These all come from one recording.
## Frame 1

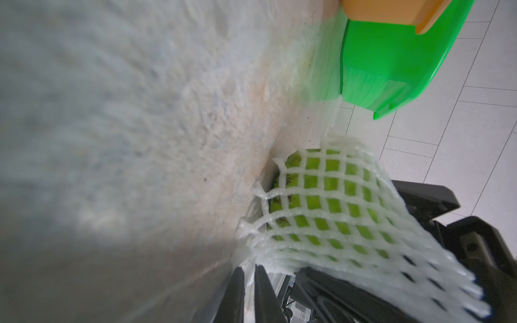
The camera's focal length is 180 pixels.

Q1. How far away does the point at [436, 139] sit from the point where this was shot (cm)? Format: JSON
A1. {"result_cm": 52.4}

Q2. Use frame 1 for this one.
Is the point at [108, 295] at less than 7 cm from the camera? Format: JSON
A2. {"result": true}

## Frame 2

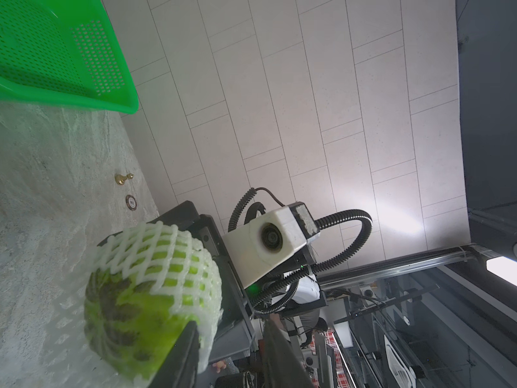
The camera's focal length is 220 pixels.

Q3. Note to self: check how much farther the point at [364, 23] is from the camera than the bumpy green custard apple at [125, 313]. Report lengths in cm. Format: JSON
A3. {"result_cm": 50.5}

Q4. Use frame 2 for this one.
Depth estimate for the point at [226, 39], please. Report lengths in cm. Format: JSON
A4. {"result_cm": 59.1}

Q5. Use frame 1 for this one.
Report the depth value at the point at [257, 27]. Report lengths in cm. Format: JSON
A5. {"result_cm": 5.3}

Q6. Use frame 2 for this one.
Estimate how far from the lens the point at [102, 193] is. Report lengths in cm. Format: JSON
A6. {"result_cm": 41.7}

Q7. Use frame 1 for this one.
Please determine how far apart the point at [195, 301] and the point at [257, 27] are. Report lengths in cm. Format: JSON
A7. {"result_cm": 8.5}

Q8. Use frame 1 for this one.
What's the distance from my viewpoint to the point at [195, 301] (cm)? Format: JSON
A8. {"result_cm": 6.3}

